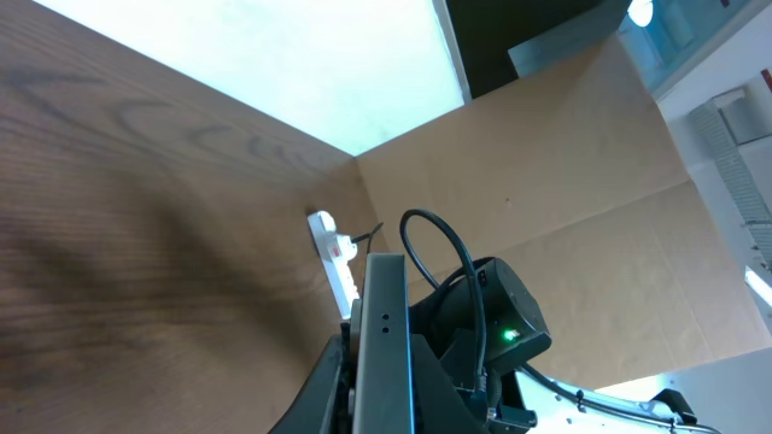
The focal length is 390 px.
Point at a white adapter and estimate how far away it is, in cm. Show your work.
Pixel: (335, 248)
Edges: (325, 268), (353, 257)
Apparent span = sqrt((353 - 325)^2 + (268 - 257)^2) = 30 px
True span ≈ 5.8 cm
Depth = focal length * true span / apparent span = 390 * 5.8 / 30 = 75.4 cm
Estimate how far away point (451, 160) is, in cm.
108.9
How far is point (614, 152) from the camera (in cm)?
94.3
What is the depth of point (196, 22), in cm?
47.8
